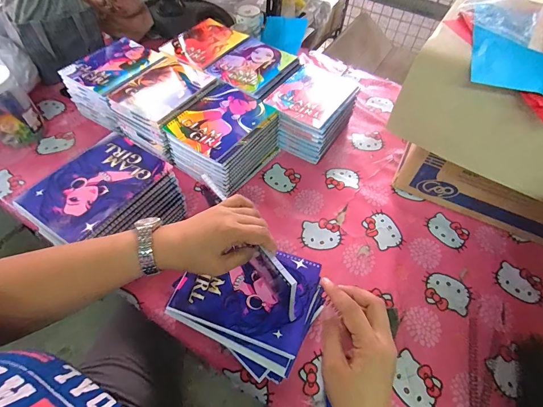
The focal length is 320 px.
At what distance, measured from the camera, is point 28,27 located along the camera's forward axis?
0.79 m

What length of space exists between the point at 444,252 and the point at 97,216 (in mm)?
635

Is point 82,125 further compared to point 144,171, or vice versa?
point 82,125

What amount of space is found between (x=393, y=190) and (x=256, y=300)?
0.43 m

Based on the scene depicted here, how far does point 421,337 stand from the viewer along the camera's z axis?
21.58 inches

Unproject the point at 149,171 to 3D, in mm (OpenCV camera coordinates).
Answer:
(-210, -54, 555)

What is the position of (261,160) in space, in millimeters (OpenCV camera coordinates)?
(-24, -100, 740)

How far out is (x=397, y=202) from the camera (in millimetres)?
710

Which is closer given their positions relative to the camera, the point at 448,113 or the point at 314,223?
the point at 448,113

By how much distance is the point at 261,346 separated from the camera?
45.3cm

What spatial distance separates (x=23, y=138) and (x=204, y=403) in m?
0.98

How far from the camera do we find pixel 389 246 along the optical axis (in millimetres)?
648

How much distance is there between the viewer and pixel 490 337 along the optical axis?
549 millimetres

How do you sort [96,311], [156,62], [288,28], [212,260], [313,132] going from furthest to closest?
[288,28]
[156,62]
[313,132]
[96,311]
[212,260]

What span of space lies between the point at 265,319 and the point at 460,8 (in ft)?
2.09

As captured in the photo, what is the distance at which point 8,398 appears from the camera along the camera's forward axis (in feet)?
0.78

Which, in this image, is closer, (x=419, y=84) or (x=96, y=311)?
(x=419, y=84)

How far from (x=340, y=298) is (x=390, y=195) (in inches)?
17.80

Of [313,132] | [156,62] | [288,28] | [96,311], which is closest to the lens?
[96,311]

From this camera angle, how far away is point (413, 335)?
55.0 centimetres

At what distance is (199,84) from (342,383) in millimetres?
666

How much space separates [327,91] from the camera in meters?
0.75

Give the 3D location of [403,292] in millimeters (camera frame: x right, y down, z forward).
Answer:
(243, 164, 594)
